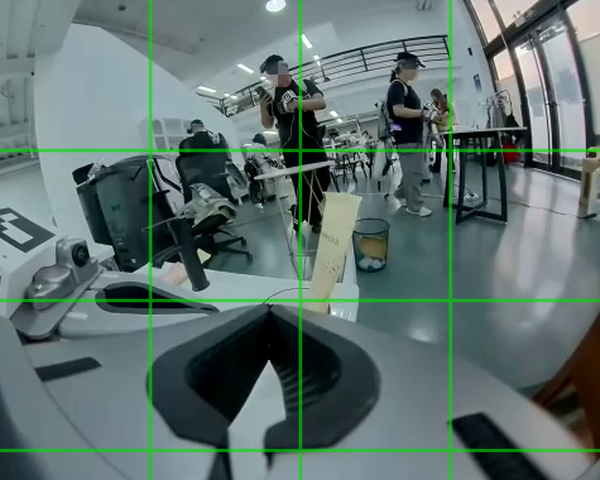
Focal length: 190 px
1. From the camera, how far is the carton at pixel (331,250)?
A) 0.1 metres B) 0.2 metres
B
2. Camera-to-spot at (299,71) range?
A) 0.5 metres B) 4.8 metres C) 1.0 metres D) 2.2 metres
B
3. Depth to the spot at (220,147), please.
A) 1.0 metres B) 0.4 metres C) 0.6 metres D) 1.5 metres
D
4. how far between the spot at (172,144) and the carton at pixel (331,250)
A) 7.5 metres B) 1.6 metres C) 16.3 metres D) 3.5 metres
D
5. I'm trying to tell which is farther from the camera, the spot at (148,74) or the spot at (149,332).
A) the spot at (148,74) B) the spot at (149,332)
A
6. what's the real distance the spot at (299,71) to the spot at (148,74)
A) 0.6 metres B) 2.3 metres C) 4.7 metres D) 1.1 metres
C
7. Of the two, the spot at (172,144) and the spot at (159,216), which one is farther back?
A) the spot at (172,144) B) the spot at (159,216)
A
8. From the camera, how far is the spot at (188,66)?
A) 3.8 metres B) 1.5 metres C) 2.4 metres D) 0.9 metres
A
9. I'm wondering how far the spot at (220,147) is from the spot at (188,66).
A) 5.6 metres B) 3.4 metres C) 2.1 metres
A
